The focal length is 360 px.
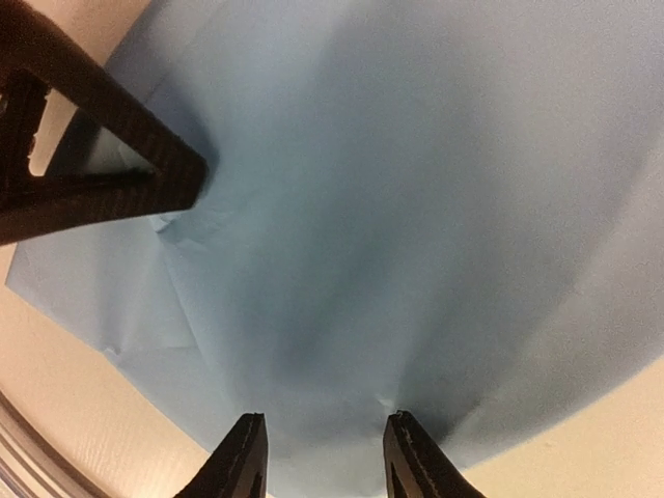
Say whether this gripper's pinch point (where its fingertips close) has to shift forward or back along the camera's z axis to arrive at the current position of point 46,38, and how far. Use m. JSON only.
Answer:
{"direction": "back", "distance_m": 0.041}

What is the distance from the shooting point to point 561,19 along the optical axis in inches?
3.43

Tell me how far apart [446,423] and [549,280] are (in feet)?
0.193

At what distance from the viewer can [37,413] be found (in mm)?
139

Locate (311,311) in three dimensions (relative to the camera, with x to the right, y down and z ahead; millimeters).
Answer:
(-4, 19, 110)

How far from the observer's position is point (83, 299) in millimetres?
123

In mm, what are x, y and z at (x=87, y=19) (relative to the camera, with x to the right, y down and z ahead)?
(-104, -102, 111)

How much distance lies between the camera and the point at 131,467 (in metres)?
0.131

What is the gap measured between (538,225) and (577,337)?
1.67 inches

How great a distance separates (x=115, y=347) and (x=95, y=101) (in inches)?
3.80

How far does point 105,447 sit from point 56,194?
0.128 m

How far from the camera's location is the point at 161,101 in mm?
109

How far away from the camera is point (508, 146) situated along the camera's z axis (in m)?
0.096

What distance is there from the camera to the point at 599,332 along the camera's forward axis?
0.097 meters

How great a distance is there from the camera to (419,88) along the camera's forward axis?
0.098 metres

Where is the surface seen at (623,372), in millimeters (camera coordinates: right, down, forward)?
(113, 47, 97)

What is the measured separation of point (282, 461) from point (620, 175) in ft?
0.520

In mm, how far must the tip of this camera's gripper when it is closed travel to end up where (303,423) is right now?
25

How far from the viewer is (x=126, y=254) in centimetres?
11.7

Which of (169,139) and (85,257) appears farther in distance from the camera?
(85,257)

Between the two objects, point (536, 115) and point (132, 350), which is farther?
point (132, 350)

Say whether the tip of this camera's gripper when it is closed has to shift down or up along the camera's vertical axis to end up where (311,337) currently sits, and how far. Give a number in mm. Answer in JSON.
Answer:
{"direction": "up", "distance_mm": 23}

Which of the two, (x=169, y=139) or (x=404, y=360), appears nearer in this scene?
(x=169, y=139)

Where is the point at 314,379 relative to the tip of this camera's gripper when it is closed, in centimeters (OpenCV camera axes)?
(-0.5, -0.9, 1.8)

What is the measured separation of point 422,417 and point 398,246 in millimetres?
59
